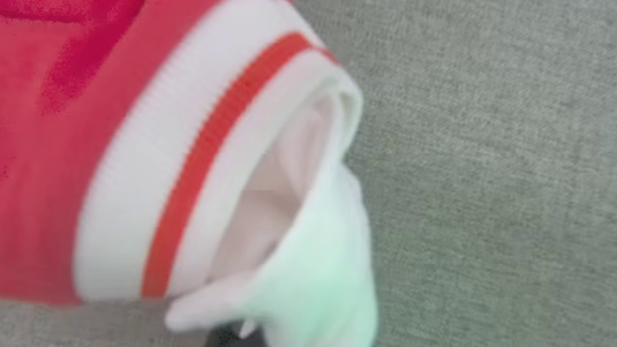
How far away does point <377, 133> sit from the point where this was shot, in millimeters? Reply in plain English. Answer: The z-distance from the camera to point <377, 133> is 156 millimeters.
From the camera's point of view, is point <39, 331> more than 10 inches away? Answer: no
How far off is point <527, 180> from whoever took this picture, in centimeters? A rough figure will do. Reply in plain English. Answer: Along the camera's viewing axis, point <527, 180> is 16 centimeters out.
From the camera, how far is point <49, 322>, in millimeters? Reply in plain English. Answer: From the viewpoint of this photo, point <49, 322> is 144 millimeters away.
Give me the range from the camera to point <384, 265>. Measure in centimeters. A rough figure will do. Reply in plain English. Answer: Measured from the camera, point <384, 265> is 15 centimeters away.
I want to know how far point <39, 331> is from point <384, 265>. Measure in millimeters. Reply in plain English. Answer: Between point <39, 331> and point <384, 265>, the distance is 93 millimeters.
